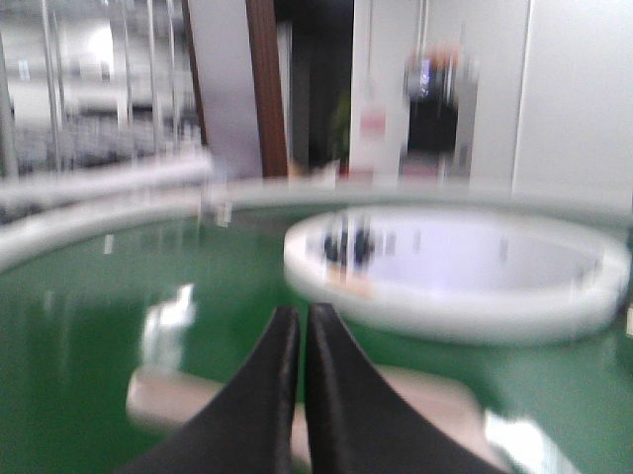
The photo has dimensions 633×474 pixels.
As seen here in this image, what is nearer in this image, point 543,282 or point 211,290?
point 211,290

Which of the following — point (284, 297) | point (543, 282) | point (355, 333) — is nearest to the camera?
point (355, 333)

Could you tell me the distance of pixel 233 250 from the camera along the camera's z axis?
38.79 inches

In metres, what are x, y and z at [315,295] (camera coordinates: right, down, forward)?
(0.018, 0.119, 0.723)

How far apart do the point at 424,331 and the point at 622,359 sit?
9.01 inches

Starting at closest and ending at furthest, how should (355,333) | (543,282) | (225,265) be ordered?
(355,333) → (225,265) → (543,282)

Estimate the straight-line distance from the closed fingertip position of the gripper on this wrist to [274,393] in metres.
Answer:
0.04

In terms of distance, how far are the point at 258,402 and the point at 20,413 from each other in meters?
0.47

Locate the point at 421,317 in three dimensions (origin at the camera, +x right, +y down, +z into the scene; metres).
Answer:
(0.152, 0.131, 0.627)

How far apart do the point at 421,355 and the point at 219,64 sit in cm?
179.2

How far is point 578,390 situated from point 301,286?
383mm

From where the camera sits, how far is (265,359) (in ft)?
0.29

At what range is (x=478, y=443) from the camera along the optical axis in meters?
0.42

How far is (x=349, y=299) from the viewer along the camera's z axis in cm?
67.6

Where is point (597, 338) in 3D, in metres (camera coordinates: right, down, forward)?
(0.385, 0.160, 0.641)

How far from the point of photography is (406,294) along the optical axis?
2.171 feet

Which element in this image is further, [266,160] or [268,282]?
[266,160]

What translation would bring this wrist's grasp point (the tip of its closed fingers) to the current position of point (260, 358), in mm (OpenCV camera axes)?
(-8, -3, -29)

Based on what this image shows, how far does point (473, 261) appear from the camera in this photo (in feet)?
3.73

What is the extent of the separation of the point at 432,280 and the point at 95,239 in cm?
76.4

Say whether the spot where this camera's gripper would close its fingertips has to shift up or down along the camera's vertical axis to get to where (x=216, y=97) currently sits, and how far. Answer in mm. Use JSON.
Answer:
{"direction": "up", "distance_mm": 554}

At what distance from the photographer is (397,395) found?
0.252 feet

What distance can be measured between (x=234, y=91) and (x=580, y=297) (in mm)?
1659

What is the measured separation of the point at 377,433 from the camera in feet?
0.22

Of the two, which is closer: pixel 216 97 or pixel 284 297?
pixel 284 297

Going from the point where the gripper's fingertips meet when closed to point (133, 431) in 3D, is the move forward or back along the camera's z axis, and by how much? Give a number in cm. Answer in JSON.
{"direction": "forward", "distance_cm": 30.3}

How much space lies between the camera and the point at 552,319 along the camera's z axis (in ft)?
2.04
